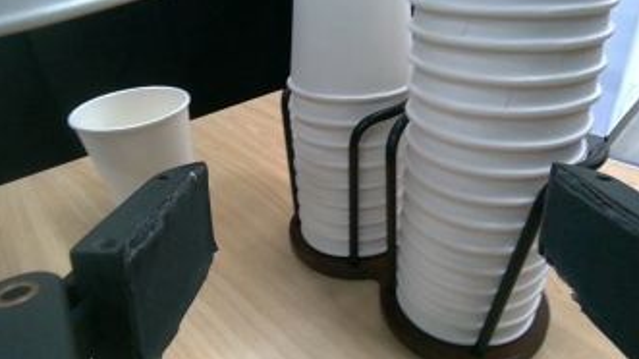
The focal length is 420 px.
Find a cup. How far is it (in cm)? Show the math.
Pixel: (134, 145)
Opposite edges: (91, 159), (188, 102)
Span in the image = √((188 − 91)² + (159 − 102)²) = 113 px
Real span ≈ 8.1 cm
Depth = focal length × real span ÷ span in the image = 420 × 8.1 ÷ 113 = 30.1 cm
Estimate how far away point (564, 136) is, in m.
0.177
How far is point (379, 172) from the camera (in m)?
0.276
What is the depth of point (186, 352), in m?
0.260
